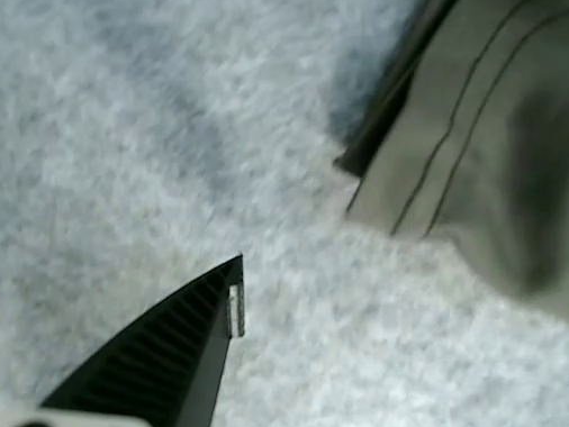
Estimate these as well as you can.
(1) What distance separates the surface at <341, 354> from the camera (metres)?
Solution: It's about 0.179 metres away.
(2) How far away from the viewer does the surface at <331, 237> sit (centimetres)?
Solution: 15.2 centimetres or so.
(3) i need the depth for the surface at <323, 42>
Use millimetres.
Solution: Somewhere near 123 millimetres.
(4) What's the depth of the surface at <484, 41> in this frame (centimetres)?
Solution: It's about 12.8 centimetres away.
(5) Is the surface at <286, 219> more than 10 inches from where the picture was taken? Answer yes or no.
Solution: no
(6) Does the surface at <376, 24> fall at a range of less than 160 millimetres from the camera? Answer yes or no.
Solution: yes
